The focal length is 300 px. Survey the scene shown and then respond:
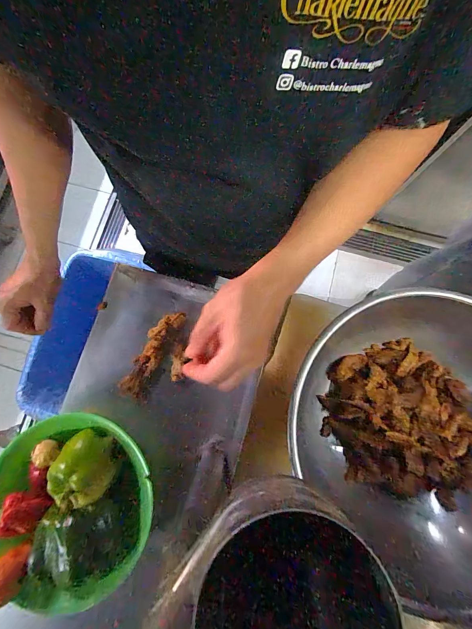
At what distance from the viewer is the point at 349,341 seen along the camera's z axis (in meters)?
0.45

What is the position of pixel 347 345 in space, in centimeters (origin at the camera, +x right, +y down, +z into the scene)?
(15.9, 4.1, 45.0)

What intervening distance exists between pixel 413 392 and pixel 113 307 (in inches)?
18.24

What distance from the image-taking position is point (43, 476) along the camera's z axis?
42.4cm

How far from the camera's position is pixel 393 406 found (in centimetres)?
40.8

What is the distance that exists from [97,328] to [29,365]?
445 millimetres

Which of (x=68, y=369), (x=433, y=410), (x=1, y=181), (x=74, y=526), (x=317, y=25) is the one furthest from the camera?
(x=1, y=181)

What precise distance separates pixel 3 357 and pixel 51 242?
131.9 cm

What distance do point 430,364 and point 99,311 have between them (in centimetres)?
50.2

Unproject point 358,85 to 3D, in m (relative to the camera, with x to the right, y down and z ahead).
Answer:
(0.088, -0.166, 0.207)

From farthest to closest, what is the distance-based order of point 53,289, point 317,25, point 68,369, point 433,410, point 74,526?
point 68,369
point 53,289
point 433,410
point 74,526
point 317,25

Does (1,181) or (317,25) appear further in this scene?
(1,181)

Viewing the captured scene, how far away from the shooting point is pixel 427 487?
411 millimetres

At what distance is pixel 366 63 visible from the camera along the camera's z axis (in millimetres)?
192

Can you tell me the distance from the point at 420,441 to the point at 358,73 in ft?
1.32

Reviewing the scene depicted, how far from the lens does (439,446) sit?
39.4 cm

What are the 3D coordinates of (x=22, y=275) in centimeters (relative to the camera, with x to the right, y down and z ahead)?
(-32.5, -6.1, 44.7)

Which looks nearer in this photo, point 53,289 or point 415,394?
point 415,394

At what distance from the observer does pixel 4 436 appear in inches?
50.57

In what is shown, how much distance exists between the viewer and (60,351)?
2.714ft

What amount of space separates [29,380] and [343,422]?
2.530 feet

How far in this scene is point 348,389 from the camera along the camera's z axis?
0.43 metres

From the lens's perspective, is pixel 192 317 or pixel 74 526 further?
pixel 192 317
